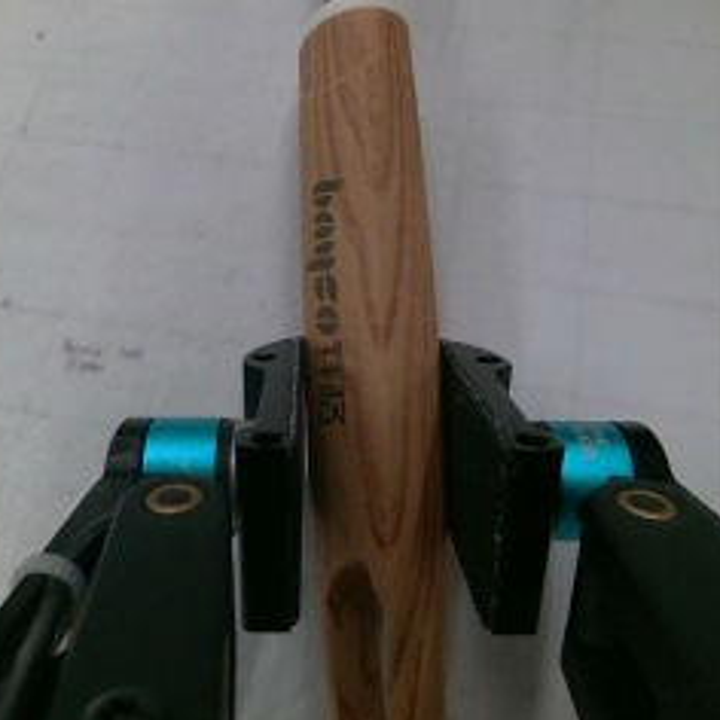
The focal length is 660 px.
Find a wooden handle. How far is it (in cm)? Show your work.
Pixel: (367, 266)
Edge pixels: (310, 372), (438, 366)
Apparent size = √((438 − 310)² + (372 − 366)²) = 128 px
True size ≈ 1.7 cm
Distance = focal length × true size ÷ apparent size = 660 × 1.7 ÷ 128 = 8.8 cm
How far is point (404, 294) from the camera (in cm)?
8.9
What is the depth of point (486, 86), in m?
0.137
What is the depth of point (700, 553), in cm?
5.7
